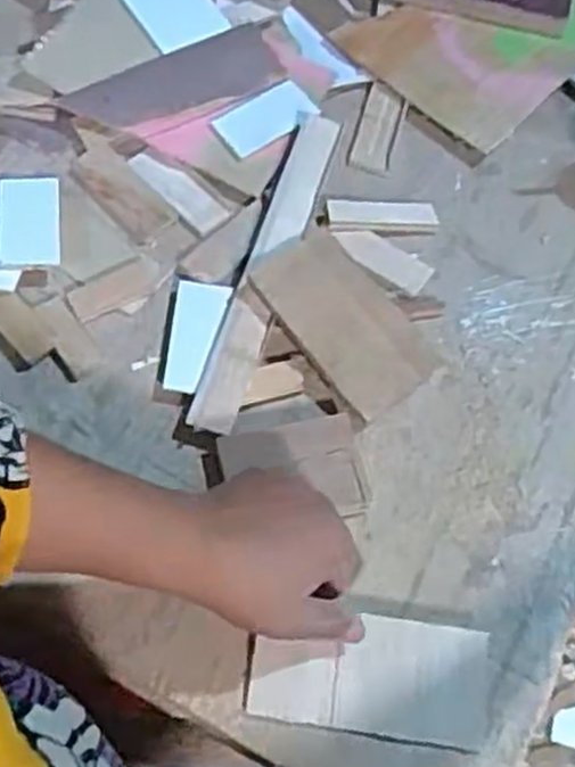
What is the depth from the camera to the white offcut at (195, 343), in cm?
62.5
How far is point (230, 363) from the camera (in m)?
0.609
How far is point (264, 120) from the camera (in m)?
0.713
